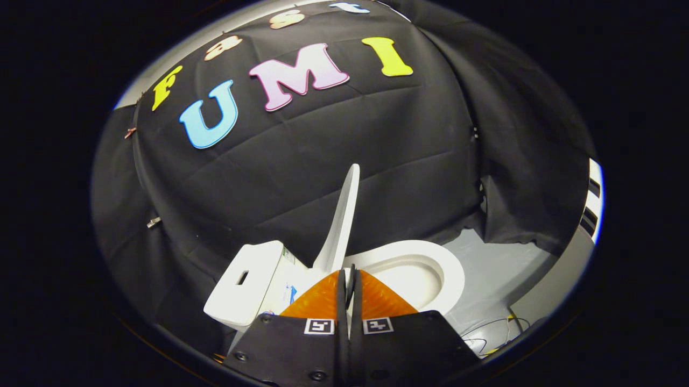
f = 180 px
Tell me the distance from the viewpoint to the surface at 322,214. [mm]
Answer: about 767 mm
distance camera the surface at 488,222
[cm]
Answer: about 82.6 cm
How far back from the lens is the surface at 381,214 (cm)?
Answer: about 81.3 cm
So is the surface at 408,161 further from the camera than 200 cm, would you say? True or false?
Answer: false
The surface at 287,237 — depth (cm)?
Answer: about 78.8 cm
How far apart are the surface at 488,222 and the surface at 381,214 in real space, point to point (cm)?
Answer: about 70.5 cm
